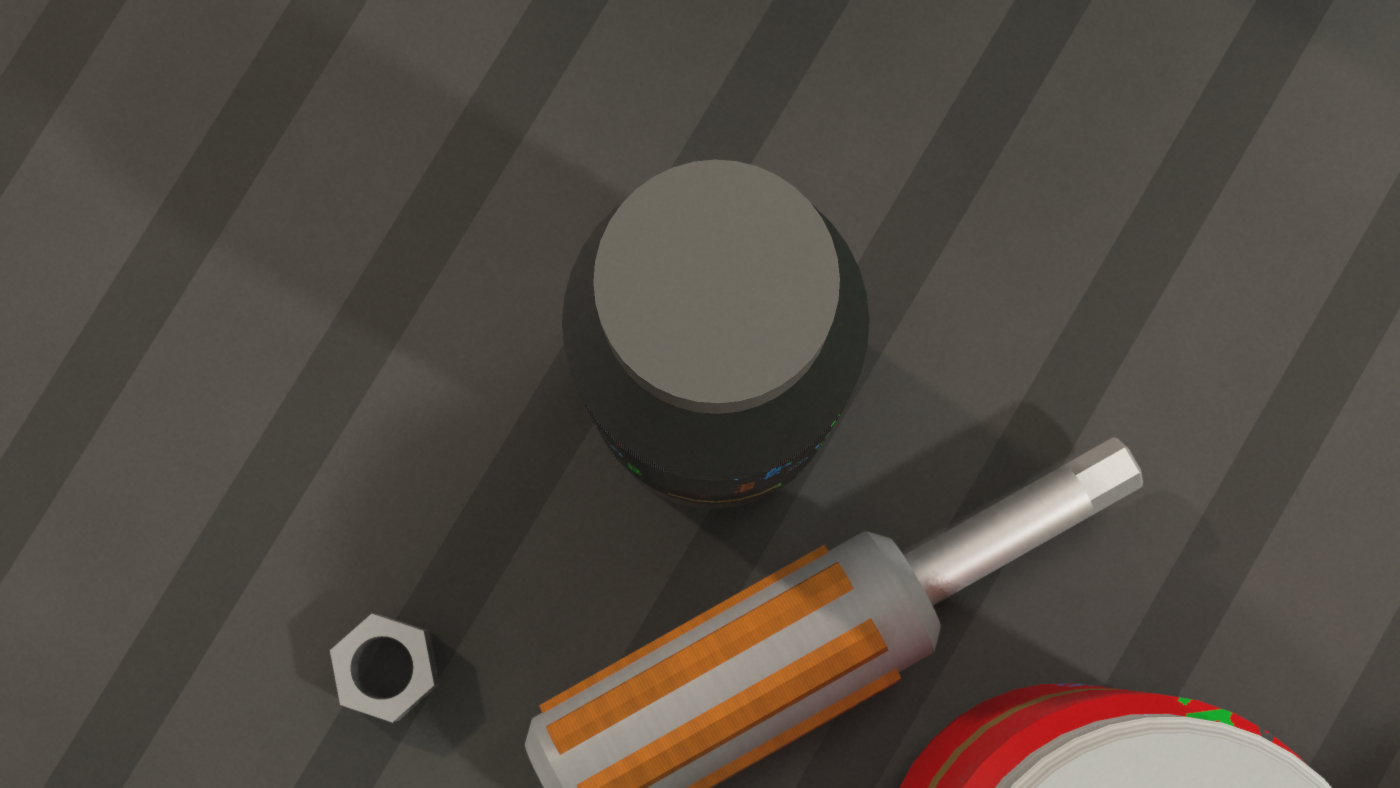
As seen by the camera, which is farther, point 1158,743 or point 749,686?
point 749,686

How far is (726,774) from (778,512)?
0.047 m

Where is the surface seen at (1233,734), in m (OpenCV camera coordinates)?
(0.069, 0.044, 0.289)

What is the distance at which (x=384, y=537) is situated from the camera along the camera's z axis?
0.387 metres

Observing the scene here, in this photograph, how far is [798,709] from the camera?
0.364 meters

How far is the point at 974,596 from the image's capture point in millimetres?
386

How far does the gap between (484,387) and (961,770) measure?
0.381ft

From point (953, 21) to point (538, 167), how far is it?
78 mm

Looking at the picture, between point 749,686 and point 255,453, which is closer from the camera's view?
point 749,686

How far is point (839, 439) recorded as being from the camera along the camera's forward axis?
38.9cm

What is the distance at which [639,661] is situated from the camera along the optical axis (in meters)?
0.369

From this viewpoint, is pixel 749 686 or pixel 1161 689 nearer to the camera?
pixel 749 686

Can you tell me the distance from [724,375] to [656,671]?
0.337 ft

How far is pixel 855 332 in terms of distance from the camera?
11.91 inches

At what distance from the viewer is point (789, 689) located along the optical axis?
0.360 m

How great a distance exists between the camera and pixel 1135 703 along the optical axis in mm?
307

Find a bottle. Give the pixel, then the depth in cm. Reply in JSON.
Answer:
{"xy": [715, 332], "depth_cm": 27.3}

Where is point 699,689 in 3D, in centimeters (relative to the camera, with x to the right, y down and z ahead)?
(0.0, 4.7, 36.1)
